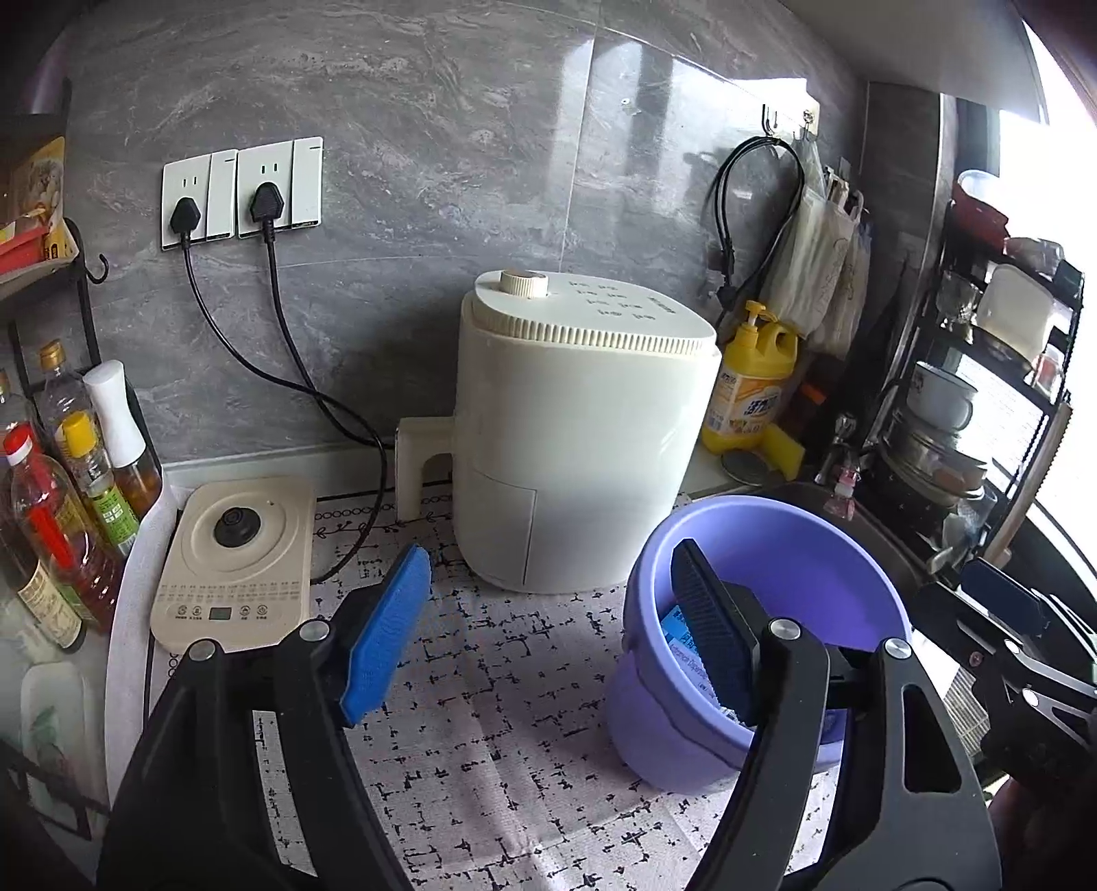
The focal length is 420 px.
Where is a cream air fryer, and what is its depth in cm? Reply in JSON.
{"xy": [583, 439], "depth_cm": 28.6}
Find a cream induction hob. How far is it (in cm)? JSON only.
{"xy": [234, 563], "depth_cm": 31.0}
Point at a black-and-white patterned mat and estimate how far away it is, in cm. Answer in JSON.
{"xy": [494, 693], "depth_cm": 29.1}
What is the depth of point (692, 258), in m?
0.510
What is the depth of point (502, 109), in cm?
32.6
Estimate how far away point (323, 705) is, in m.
0.055
